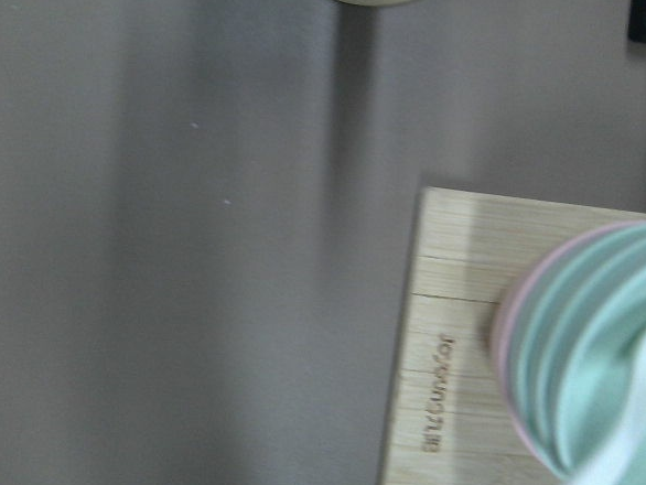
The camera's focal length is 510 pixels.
(1) How far is the surface at <602, 281> from the surface at <256, 443> (cm)? Roughly is fine.
Solution: 21 centimeters.
(2) what depth is the surface at <551, 318> at
[cm] Roughly is fine.
Solution: 22 centimeters.
(3) What's the distance to the surface at <35, 438> from the camera position (cm)? Roughly is fine.
Solution: 30 centimeters.
(4) 66 centimeters — is the surface at <256, 443> closer than that to the camera? (yes/no)
Solution: Yes.
